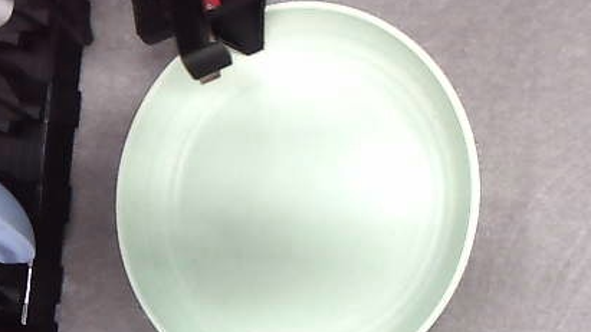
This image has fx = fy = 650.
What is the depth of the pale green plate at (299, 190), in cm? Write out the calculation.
Actual size ≈ 20.0 cm
Opposite edges: (137, 294), (462, 112)
Apparent size = √((462 − 137)² + (294 − 112)²) = 372 px
Distance = focal length × actual size ÷ apparent size = 650 × 20.0 ÷ 372 = 34.9 cm
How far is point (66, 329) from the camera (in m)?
0.418
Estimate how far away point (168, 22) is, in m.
0.323
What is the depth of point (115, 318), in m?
0.404
